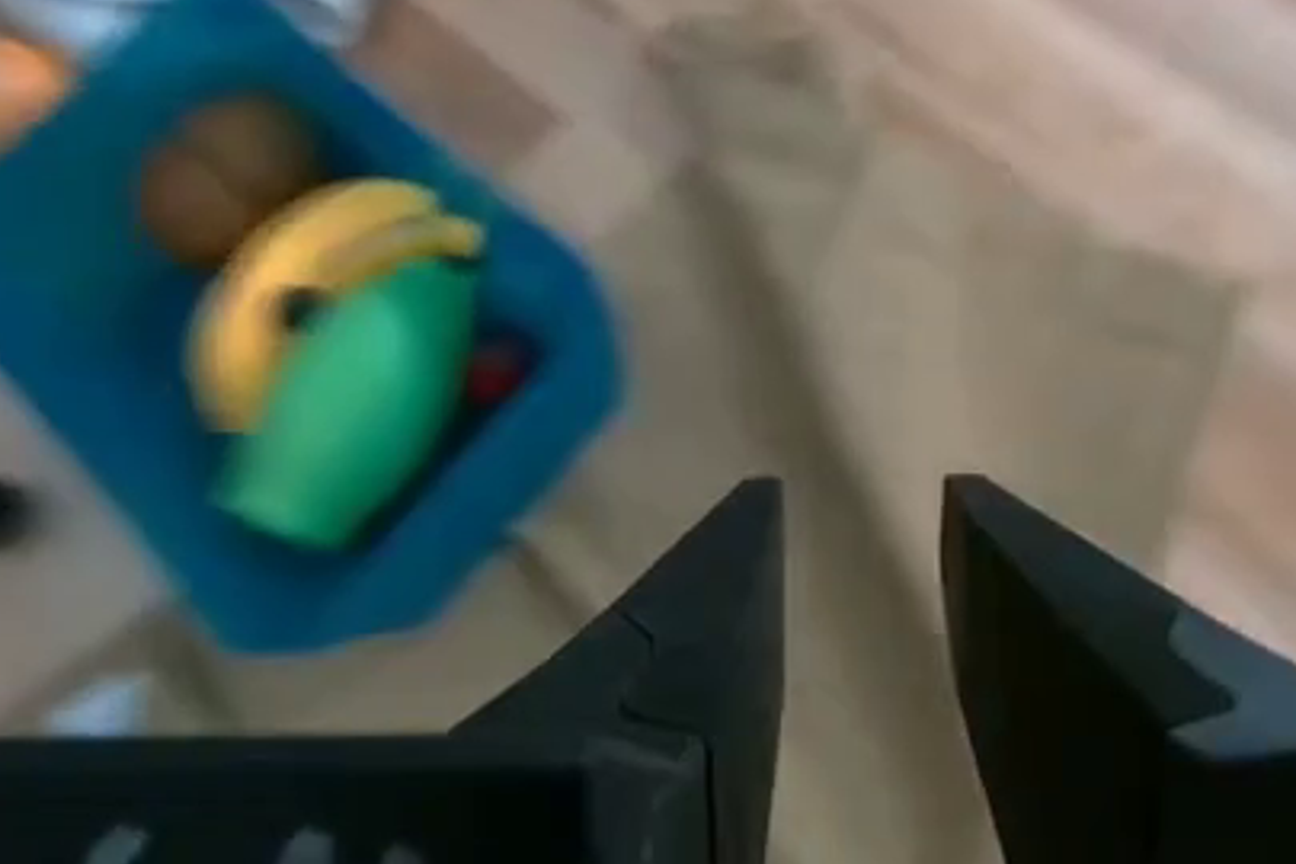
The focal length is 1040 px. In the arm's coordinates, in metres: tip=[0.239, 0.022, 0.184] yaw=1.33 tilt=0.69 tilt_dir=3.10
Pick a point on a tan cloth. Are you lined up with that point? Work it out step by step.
Tan cloth: pixel (894, 334)
Going straight down, the gripper lands at: (923, 616)
Error right in the image ≈ -0.005 m
Error up in the image ≈ 0.080 m
Image right, in the arm's axes = (cos(yaw), sin(yaw)) = (cos(1.33), sin(1.33)) = (0.238, 0.971)
Image up, in the arm's axes = (-sin(yaw), cos(yaw)) = (-0.971, 0.238)
Move = error right × image right + error up × image up = -0.005 × (0.238, 0.971) + 0.080 × (-0.971, 0.238) = (-0.079, 0.014) m
Goal = tip + move = (0.239, 0.022) + (-0.079, 0.014) = (0.160, 0.036) m
Distance to move = √((-0.079)² + 0.014²) = 0.080 m
Lined up (within 0.02 m)? 0.080 ≥ 0.02, so no
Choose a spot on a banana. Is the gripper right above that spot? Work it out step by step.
Banana: pixel (366, 225)
Going straight down, the gripper lands at: (923, 616)
Error right in the image ≈ -0.165 m
Error up in the image ≈ 0.114 m
Image right, in the arm's axes = (cos(yaw), sin(yaw)) = (cos(1.33), sin(1.33)) = (0.238, 0.971)
Image up, in the arm's axes = (-sin(yaw), cos(yaw)) = (-0.971, 0.238)
Move = error right × image right + error up × image up = -0.165 × (0.238, 0.971) + 0.114 × (-0.971, 0.238) = (-0.150, -0.133) m
Goal = tip + move = (0.239, 0.022) + (-0.150, -0.133) = (0.089, -0.111) m
Distance to move = √((-0.150)² + (-0.133)²) = 0.200 m
Lined up (within 0.02 m)? 0.200 ≥ 0.02, so no
